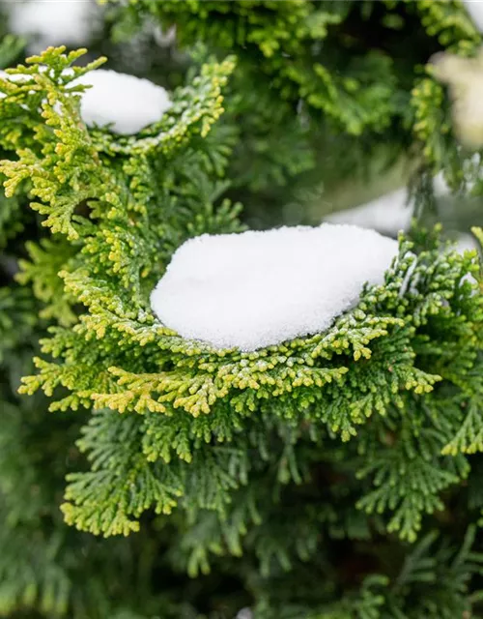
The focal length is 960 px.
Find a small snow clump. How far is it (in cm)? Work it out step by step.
Pixel: (269, 283)
Opposite edges: (153, 307), (396, 254)
Apparent span = √((396 − 153)² + (307 − 254)²) = 249 px
Real span ≈ 8.0 cm
Depth = focal length × real span / apparent span = 960 × 8.0 / 249 = 30.8 cm
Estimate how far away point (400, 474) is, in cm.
33.6
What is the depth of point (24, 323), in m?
0.40
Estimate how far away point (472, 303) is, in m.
0.30
